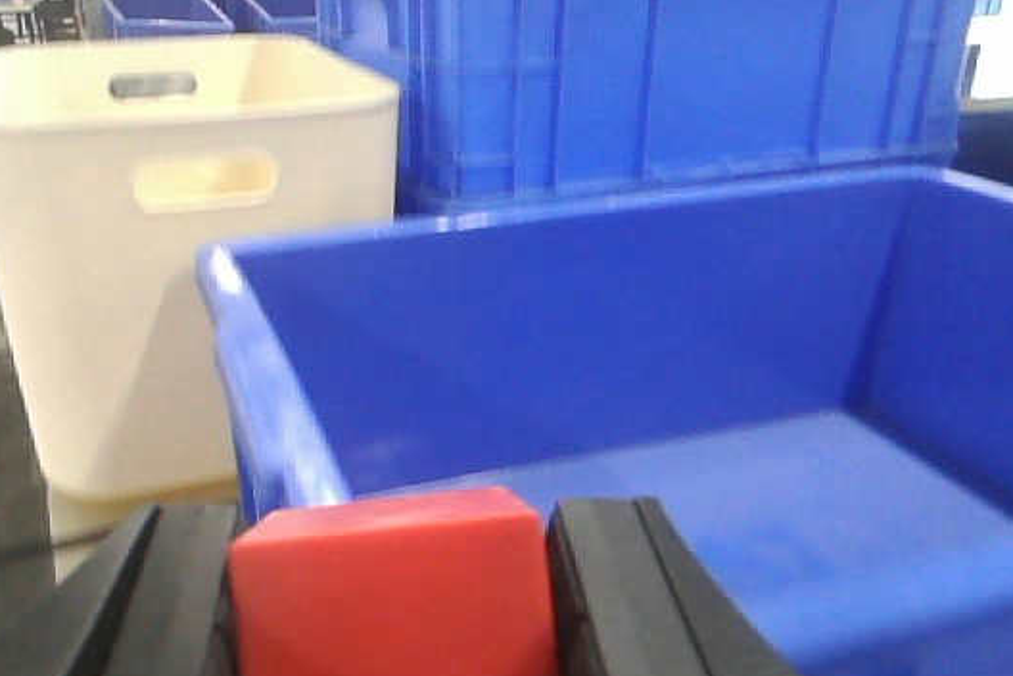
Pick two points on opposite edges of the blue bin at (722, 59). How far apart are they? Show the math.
Real size ~ 40.6 cm
Opposite edges: (371, 65), (960, 55)
Apparent size = sqrt((960 - 371)**2 + (65 - 55)**2) = 589 px
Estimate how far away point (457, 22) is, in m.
0.539
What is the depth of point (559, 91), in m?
0.569
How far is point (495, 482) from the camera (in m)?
0.572
